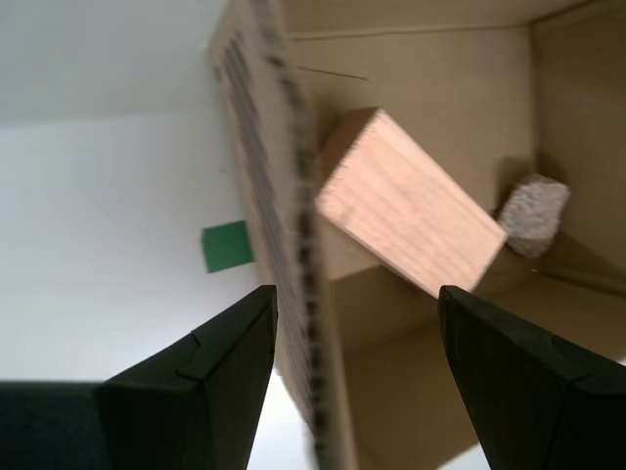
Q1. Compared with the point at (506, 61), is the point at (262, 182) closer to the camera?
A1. Yes

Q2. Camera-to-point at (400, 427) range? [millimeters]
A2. 199 millimetres

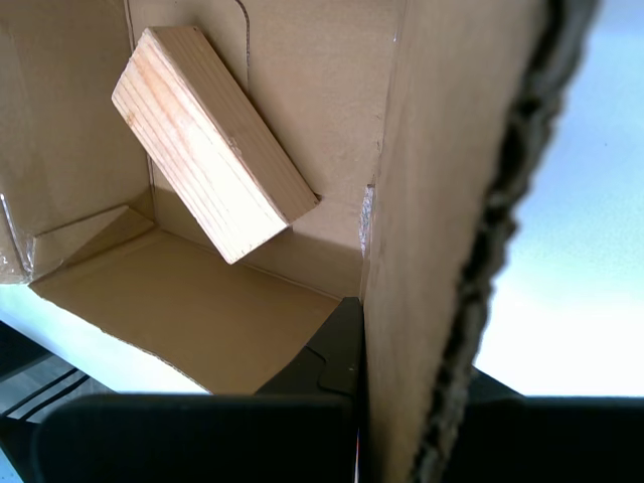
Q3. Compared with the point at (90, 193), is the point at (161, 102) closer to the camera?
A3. Yes

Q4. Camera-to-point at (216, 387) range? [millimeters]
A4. 189 millimetres

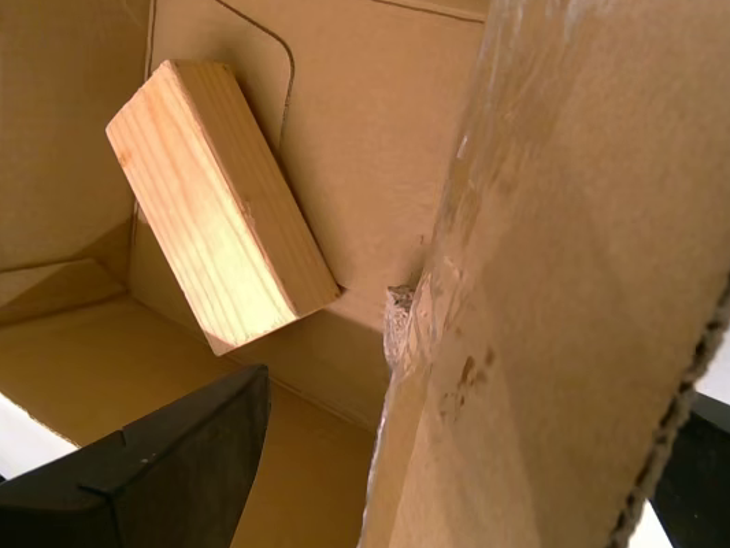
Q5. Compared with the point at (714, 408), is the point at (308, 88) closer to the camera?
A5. No

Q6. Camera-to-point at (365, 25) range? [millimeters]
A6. 236 millimetres

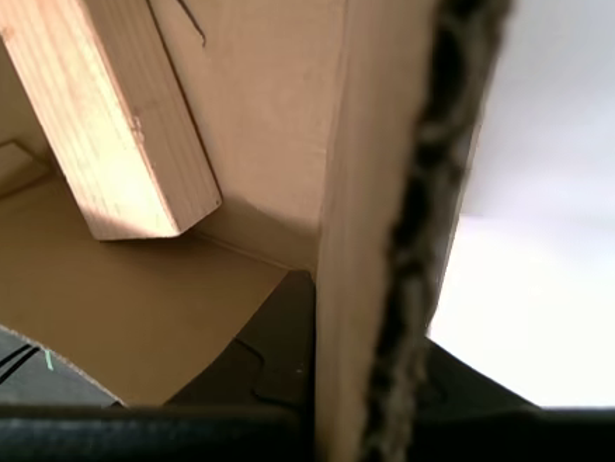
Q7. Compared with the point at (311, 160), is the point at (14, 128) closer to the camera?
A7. No

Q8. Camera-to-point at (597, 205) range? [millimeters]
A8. 197 millimetres

